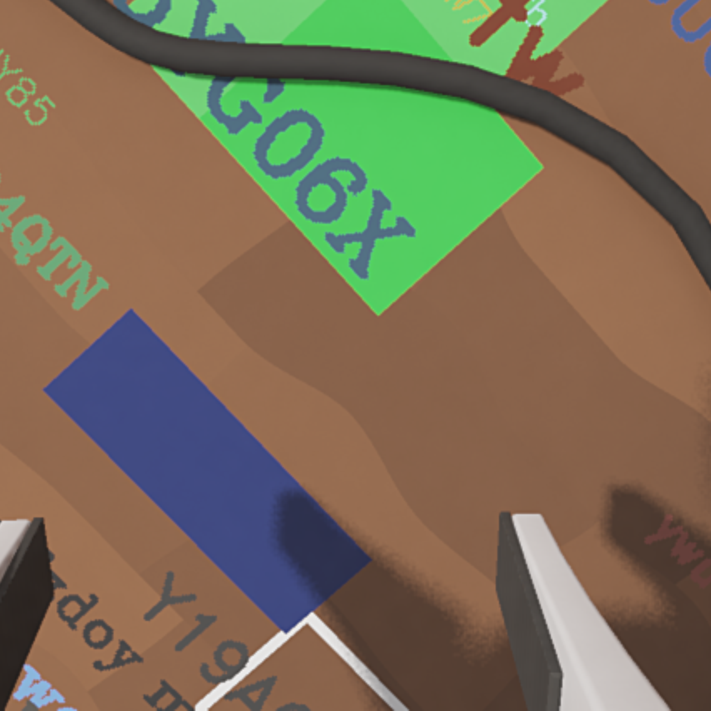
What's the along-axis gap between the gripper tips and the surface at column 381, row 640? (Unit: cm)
5.9cm
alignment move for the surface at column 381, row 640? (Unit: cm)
right by 2.0cm / down by 6.5cm
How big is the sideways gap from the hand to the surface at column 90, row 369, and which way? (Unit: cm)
left by 4.2cm
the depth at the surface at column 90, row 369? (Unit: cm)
19.7cm
